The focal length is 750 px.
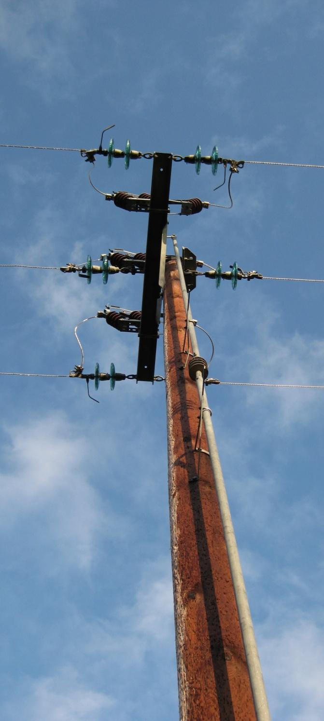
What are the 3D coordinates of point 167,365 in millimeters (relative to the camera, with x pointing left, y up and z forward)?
(-49, -41, 6410)

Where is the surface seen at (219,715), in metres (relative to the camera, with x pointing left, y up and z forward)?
(-0.24, -1.49, 3.15)

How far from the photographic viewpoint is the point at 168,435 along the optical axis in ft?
18.0

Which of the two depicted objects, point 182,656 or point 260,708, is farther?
point 182,656

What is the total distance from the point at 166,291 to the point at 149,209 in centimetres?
89

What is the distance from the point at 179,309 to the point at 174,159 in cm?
162

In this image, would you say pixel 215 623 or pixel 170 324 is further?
pixel 170 324

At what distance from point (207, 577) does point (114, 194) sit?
533 centimetres

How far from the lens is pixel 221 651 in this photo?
3428mm

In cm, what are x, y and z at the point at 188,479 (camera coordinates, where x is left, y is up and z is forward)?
(-16, -75, 473)

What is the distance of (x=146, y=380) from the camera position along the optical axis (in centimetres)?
909

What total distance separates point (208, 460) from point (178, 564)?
3.24 feet

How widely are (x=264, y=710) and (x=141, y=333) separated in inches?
243

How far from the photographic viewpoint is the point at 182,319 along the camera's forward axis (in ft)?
23.7

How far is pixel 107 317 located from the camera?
9.13m

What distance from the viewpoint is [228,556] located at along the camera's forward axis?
143 inches

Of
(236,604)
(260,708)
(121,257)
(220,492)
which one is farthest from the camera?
(121,257)

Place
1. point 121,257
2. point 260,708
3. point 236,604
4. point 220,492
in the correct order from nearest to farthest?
point 260,708 < point 236,604 < point 220,492 < point 121,257

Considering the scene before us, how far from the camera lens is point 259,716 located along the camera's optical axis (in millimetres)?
2809

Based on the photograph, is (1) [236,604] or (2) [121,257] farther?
(2) [121,257]

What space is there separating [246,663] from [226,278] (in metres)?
6.77

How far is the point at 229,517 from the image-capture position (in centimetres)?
382

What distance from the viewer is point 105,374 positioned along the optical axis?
8.83m
